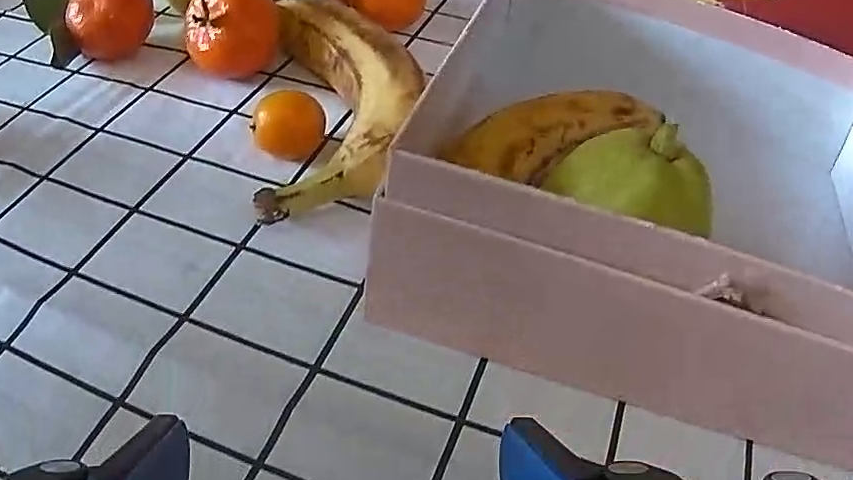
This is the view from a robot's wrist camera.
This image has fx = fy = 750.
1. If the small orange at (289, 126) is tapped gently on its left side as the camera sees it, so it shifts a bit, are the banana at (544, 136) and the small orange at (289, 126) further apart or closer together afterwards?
Closer together
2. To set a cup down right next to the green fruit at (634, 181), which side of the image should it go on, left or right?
Right
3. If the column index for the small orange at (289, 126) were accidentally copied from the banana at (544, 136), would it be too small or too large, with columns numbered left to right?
Too large
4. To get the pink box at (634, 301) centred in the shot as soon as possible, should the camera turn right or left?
Right
